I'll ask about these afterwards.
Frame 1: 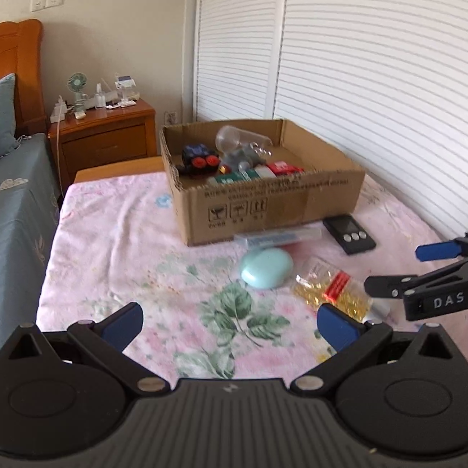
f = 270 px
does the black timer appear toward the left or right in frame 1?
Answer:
Right
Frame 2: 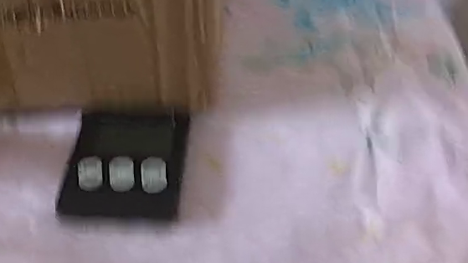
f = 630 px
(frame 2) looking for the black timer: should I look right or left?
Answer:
Left
